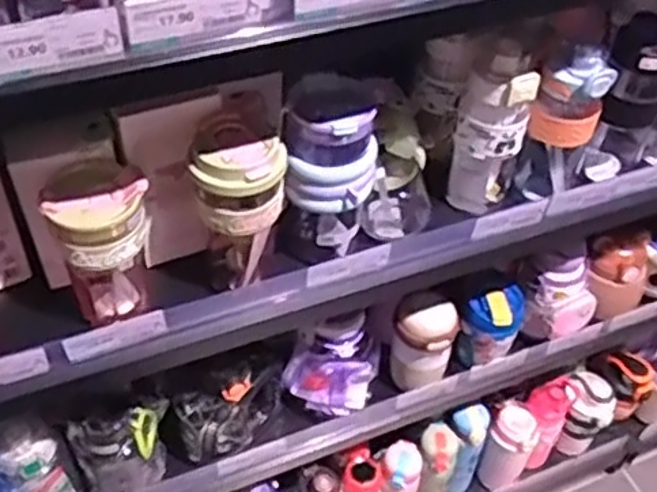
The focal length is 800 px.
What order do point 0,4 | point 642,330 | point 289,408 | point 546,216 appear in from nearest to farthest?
1. point 0,4
2. point 546,216
3. point 289,408
4. point 642,330

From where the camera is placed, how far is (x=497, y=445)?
1341mm

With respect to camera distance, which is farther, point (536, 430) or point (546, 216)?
point (536, 430)

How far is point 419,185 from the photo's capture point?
882 millimetres

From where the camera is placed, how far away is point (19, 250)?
2.617 ft

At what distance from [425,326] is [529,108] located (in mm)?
320

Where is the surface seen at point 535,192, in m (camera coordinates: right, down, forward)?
(0.246, -0.064, 0.952)

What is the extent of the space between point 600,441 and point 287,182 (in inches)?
41.47

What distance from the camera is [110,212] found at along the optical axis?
27.41 inches

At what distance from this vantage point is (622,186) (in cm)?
95.4

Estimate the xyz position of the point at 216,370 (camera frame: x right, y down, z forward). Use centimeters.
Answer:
(-13.3, 14.9, 95.2)

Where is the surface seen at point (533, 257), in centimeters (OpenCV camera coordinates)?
(28.1, 1.6, 109.7)

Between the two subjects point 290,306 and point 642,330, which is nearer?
point 290,306

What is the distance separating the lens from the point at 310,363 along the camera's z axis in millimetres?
1034

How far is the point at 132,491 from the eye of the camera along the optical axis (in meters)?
0.986

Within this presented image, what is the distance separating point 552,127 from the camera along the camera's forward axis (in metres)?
0.859

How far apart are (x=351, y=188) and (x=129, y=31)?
0.293 m

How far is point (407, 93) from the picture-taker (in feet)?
3.134

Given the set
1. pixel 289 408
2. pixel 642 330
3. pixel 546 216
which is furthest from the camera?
pixel 642 330

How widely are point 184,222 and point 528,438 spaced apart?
0.788m

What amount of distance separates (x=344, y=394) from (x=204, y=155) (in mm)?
489

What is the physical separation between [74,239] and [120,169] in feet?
0.279

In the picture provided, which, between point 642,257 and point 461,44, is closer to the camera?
point 461,44
